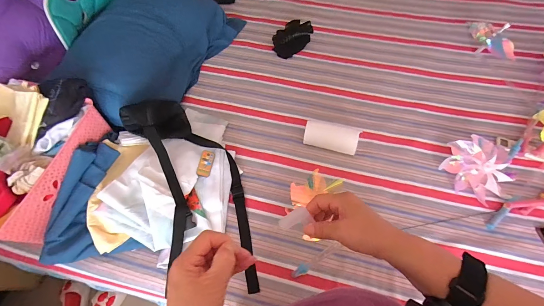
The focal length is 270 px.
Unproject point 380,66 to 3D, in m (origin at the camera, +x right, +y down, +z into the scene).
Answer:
(0.443, -0.355, 1.092)

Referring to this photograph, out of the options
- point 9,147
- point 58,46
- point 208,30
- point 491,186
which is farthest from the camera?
point 208,30

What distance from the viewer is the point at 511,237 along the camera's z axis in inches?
29.51

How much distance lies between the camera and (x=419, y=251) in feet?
0.948

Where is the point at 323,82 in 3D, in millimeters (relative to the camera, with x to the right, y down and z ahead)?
(205, -279, 1059)

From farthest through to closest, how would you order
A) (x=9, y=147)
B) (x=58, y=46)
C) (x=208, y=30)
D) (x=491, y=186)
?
(x=208, y=30) → (x=58, y=46) → (x=491, y=186) → (x=9, y=147)

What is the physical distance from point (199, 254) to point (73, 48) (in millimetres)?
922

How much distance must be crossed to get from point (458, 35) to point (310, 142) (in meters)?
0.760

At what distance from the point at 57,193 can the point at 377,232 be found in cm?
79.2

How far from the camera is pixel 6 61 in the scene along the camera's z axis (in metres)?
0.793

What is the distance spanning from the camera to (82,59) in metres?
0.848

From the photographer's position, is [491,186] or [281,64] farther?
[281,64]

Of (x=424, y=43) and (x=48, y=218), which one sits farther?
(x=424, y=43)

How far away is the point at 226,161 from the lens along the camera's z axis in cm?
84.8

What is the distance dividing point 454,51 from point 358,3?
0.472 meters

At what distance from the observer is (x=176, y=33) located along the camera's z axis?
1011 mm

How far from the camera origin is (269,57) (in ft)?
3.596

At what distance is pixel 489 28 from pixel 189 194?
1215 millimetres

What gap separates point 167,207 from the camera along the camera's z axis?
0.734 meters

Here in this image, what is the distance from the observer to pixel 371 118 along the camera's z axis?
0.958 metres

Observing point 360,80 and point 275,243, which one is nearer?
point 275,243

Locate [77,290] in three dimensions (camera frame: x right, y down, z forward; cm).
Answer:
(-79.4, 56.0, 108.5)

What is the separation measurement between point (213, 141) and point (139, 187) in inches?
10.09
